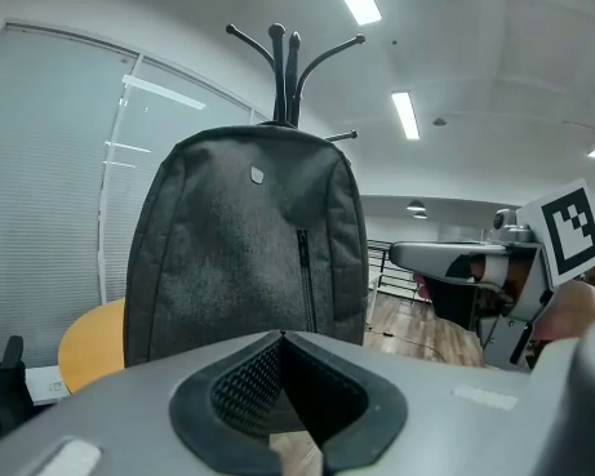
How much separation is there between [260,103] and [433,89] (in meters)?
2.43

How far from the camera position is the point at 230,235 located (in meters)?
0.21

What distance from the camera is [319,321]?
21.8cm

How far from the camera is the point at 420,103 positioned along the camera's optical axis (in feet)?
7.69

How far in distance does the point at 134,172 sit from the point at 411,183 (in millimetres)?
4099

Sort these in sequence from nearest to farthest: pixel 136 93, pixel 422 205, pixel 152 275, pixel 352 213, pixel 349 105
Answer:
pixel 152 275 → pixel 352 213 → pixel 136 93 → pixel 349 105 → pixel 422 205

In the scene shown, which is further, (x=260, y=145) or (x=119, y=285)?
(x=119, y=285)

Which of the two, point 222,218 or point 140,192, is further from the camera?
point 140,192

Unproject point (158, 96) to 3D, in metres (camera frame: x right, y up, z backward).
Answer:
(-0.938, 1.000, -0.971)

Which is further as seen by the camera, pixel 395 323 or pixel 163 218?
pixel 395 323

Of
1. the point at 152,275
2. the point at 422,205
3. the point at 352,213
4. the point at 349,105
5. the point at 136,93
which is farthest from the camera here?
the point at 422,205

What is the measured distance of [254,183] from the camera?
0.786ft

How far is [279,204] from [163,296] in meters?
0.18

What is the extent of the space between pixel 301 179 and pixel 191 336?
0.23 m

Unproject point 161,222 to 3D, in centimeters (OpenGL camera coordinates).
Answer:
(-16.5, 2.0, -20.5)

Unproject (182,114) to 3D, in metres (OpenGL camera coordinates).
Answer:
(-0.822, 0.922, -1.144)

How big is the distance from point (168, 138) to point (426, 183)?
397.2cm

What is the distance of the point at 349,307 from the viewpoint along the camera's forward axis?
230 mm

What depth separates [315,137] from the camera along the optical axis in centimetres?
27.4

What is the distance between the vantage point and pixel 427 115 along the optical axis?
2.50 m

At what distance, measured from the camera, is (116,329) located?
0.56m

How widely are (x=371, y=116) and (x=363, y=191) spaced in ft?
5.35

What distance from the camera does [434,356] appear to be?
1751 mm
